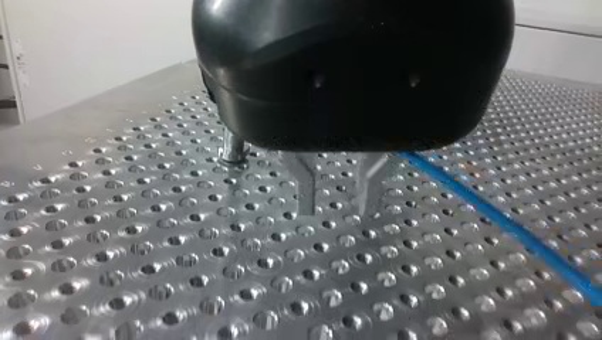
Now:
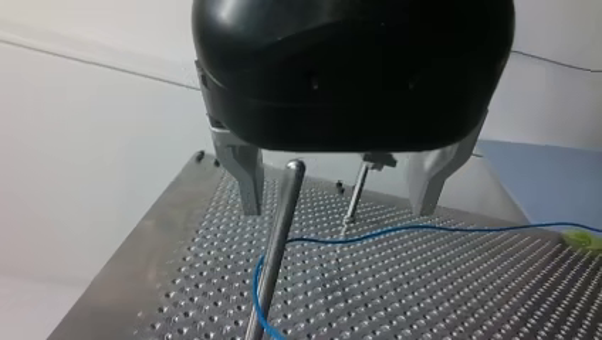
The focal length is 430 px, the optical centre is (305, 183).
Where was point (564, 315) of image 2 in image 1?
out of view
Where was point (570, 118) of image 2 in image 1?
out of view
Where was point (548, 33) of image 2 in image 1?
out of view
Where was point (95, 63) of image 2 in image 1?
out of view
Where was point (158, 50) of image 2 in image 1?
out of view
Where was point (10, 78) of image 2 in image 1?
out of view
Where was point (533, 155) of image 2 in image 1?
out of view
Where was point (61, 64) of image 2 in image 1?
out of view
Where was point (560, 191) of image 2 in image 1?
out of view
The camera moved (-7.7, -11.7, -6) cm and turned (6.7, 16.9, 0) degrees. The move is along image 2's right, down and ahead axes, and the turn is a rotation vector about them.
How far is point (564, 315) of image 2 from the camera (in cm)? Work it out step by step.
Match in image 1: out of view, so can't triangulate
Depth ~ 49.7 cm
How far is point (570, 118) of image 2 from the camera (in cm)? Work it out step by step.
Match in image 1: out of view, so can't triangulate
Depth ~ 128.7 cm
